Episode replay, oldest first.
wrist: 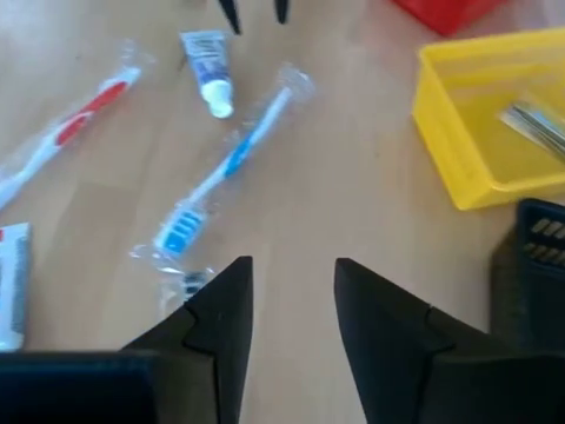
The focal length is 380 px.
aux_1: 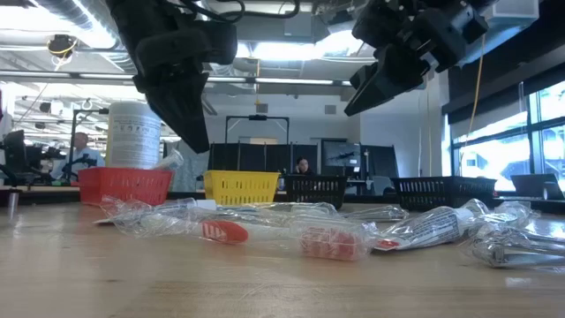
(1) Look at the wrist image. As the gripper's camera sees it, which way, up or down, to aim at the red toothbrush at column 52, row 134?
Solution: up
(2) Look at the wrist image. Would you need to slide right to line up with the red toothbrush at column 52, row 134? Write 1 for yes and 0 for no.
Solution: 0
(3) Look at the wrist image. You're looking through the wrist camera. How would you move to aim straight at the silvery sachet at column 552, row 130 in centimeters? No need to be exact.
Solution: right by 21 and up by 1
